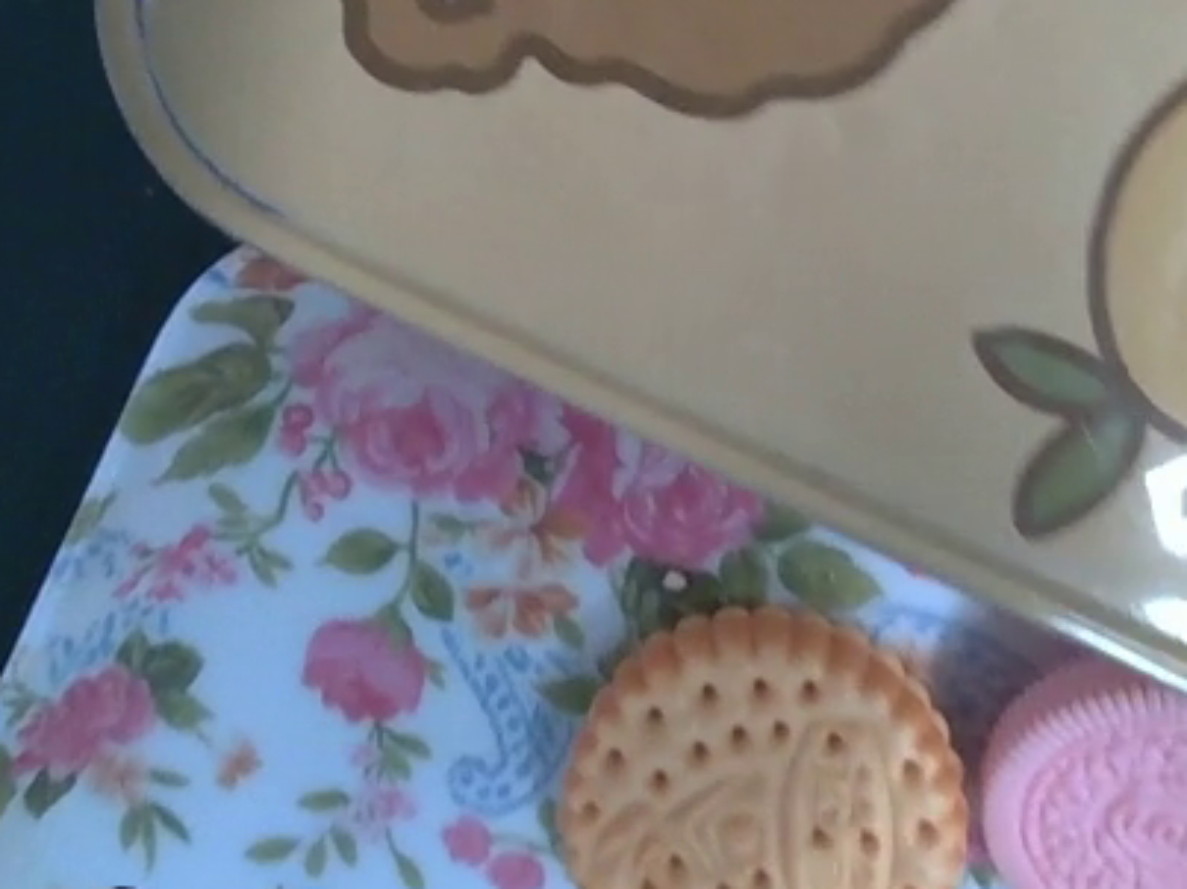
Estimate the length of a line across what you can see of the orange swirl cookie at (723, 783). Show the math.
Real span ≈ 4.7 cm
Endpoints: (564, 783), (961, 783)
Span in the image = 961 - 564 = 397 px
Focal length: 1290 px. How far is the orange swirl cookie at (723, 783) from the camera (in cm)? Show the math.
Distance from the camera = focal length * real span / span in the image = 1290 * 4.7 / 397 = 15.3 cm
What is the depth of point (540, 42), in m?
0.099
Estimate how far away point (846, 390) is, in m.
0.101
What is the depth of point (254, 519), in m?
0.160
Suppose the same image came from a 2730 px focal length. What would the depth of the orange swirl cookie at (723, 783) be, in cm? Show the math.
Distance from the camera = focal length * real span / span in the image = 2730 * 4.7 / 397 = 32.3 cm
